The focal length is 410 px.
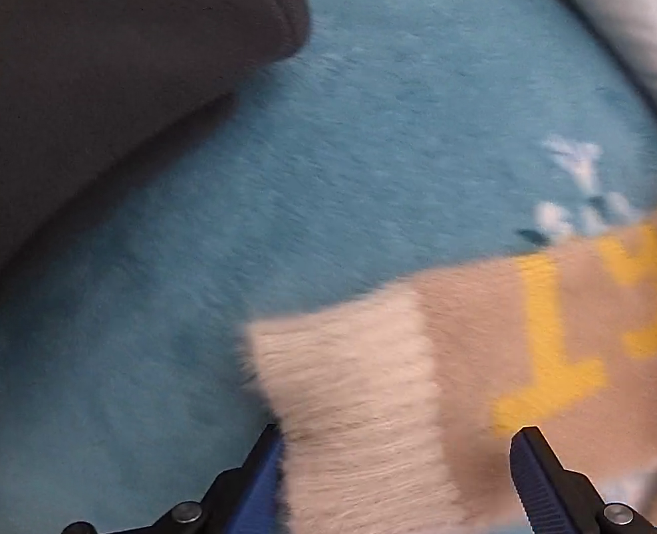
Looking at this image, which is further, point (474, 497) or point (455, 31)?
point (455, 31)

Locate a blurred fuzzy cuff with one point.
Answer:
[360,427]

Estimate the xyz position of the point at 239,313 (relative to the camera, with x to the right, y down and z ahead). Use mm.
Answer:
(-28, 14, 124)

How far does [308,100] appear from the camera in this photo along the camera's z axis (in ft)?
0.462

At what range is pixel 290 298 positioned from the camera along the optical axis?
126mm

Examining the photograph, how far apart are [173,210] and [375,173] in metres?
0.069

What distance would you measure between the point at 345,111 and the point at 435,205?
1.86 inches

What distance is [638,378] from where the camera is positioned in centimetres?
11.8

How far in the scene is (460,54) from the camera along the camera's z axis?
0.519 feet

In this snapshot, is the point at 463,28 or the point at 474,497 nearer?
the point at 474,497

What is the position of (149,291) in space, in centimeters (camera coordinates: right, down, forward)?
(-5.8, 0.6, 12.2)

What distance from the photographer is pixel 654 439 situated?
11.2 cm

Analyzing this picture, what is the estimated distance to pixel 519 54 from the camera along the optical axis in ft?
0.546

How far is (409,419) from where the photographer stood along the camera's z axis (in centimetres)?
11.2

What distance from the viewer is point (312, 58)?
0.480 feet

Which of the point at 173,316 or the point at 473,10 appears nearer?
the point at 173,316

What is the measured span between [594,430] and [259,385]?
119 millimetres

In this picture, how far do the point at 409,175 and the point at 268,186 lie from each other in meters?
0.048
